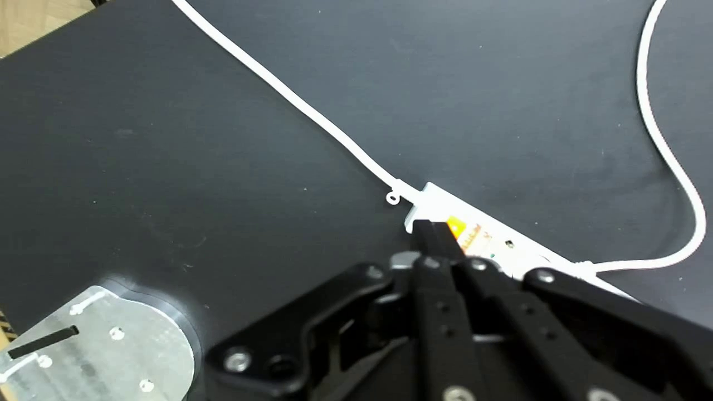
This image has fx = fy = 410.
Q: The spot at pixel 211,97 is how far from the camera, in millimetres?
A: Approx. 415 mm
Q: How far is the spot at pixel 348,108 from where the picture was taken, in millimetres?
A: Approx. 407 mm
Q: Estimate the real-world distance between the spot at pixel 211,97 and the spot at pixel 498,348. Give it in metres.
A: Approx. 0.393 m
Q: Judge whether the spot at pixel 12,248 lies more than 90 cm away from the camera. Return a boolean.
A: False
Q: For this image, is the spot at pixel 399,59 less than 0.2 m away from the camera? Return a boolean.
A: False
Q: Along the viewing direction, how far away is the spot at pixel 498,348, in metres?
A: Approx. 0.095 m
